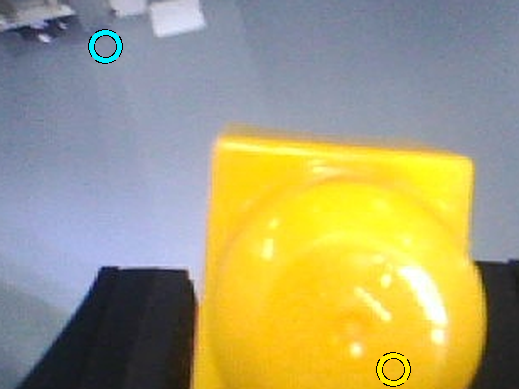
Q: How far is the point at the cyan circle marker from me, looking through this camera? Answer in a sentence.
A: The point at the cyan circle marker sits 111.0 cm from the camera.
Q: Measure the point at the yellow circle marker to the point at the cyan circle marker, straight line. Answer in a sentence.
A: The distance of the point at the yellow circle marker from the point at the cyan circle marker is about 106.1 cm.
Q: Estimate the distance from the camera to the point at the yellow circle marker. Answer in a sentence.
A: Measured from the camera, the point at the yellow circle marker is 9.5 cm away.
